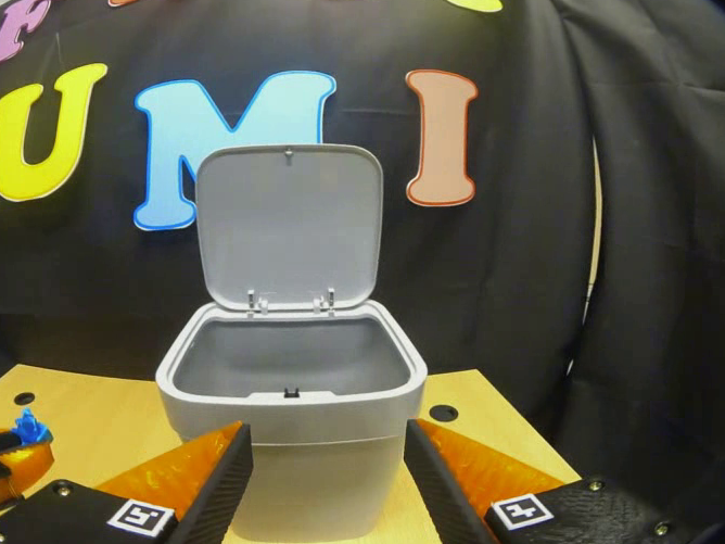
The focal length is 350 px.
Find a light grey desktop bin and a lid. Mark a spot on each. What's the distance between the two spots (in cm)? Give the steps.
Light grey desktop bin: at (293, 358), depth ≈ 41.1 cm
Lid: at (289, 198), depth ≈ 33.6 cm
Gap across the image ≈ 20.2 cm
Depth gap = 41.1 - 33.6 = 7.5 cm
Distance = sqrt(gap across the image^2 + depth gap^2) = sqrt(20.2^2 + 7.5^2) = 21.5 cm
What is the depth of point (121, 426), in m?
0.48
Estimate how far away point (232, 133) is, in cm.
49.0
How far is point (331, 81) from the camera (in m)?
0.49
